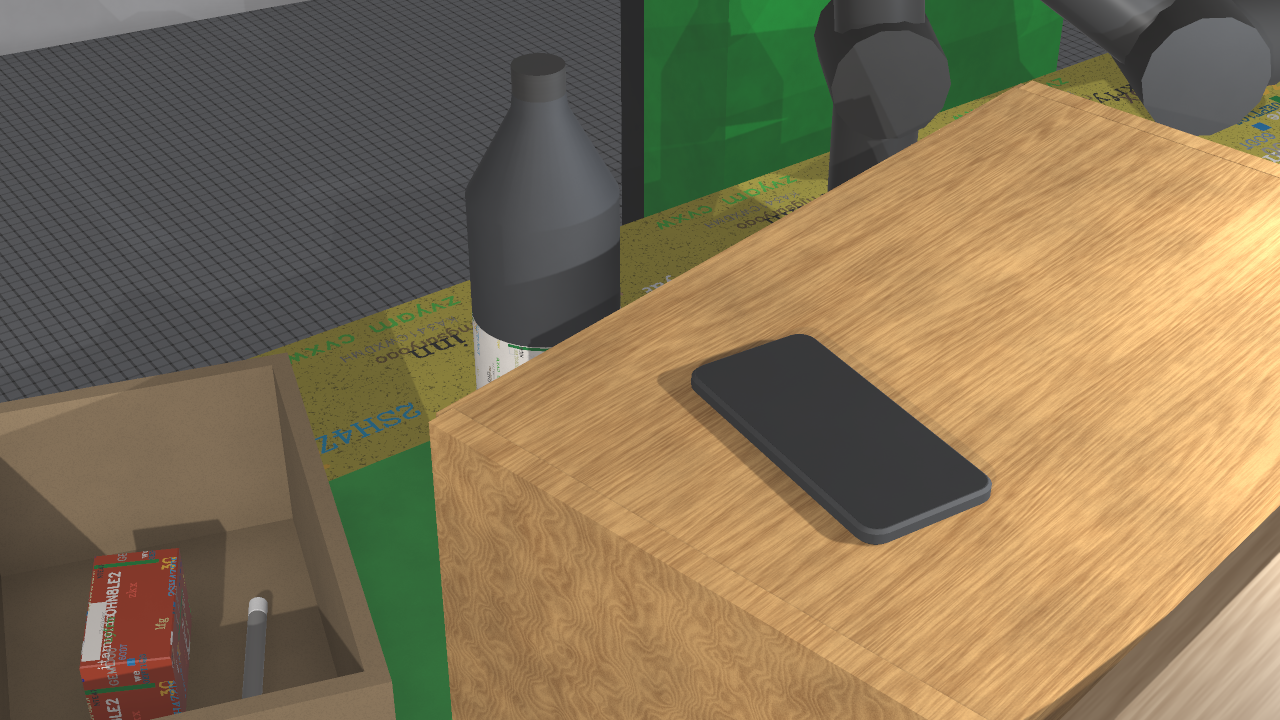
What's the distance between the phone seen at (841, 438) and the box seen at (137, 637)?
Around 0.421 meters, point to point.
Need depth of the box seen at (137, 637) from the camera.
It's 0.975 meters away.
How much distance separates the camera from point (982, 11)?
I'd estimate 2.182 meters.
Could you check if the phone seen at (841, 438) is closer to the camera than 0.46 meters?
no
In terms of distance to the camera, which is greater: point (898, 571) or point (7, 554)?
Point (7, 554) is the more distant one.
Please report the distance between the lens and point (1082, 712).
It's roughly 0.820 meters from the lens.
